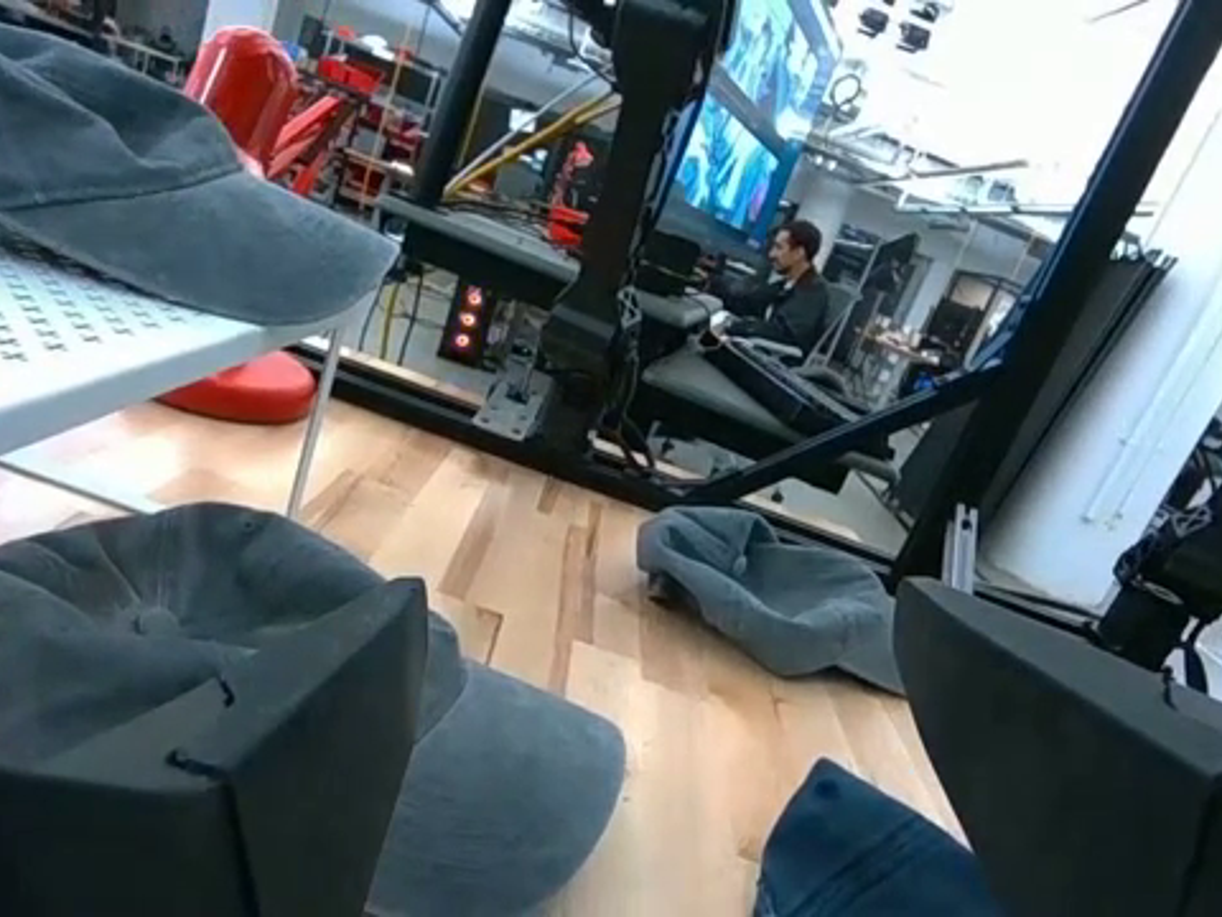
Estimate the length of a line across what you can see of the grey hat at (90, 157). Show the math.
Real size ≈ 7.5 cm
Edges: (65, 254), (116, 62)
Size in the image = √((116 − 65)² + (254 − 62)²) = 199 px
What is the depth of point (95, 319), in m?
0.26
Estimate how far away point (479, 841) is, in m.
0.29
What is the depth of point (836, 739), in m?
0.51
